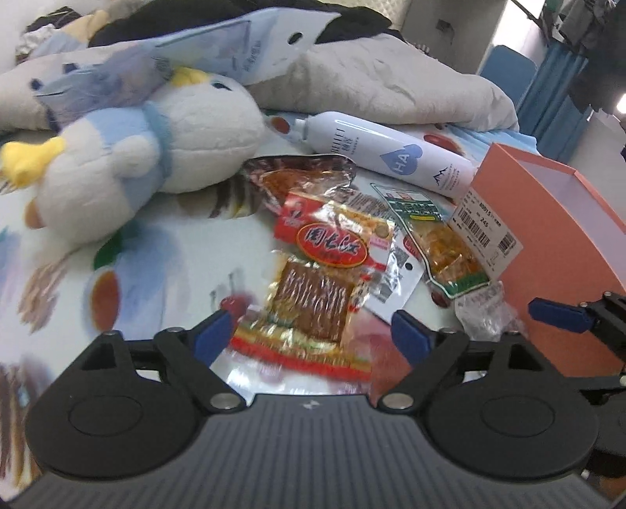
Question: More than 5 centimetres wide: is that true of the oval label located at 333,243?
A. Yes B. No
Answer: B.

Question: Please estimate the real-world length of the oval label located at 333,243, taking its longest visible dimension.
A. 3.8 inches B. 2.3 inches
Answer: B.

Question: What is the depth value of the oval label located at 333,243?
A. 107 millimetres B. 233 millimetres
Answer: B.

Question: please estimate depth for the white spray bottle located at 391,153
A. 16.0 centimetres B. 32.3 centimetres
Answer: B.

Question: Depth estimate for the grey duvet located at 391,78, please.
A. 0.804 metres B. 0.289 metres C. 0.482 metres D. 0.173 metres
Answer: C.

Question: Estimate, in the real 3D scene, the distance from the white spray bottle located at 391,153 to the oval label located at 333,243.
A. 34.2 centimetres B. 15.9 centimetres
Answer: B.

